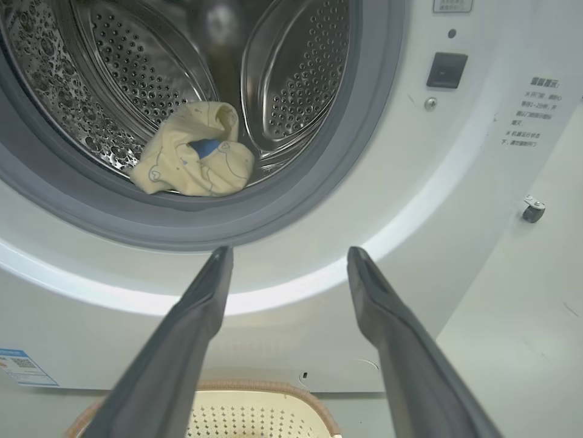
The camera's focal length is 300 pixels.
* **steel drum position in the image:** [144, 79]
* **estimated depth of the spot at [398, 60]:** 189 millimetres.
* **blue label sticker pixel:** [20, 365]
* **grey gasket (x, y):** [192, 222]
* **the spot at [492, 114] depth (from camera):** 197 millimetres.
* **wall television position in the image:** No wall television visible.
